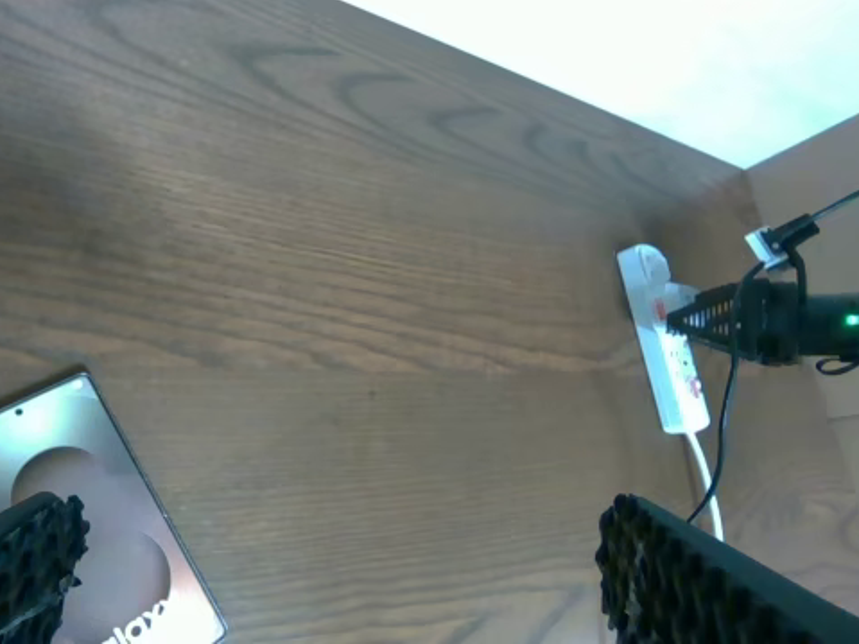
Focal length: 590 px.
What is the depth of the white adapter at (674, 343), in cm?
62.7
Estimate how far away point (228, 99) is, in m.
0.435
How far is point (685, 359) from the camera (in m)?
0.618
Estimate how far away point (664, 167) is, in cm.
80.2
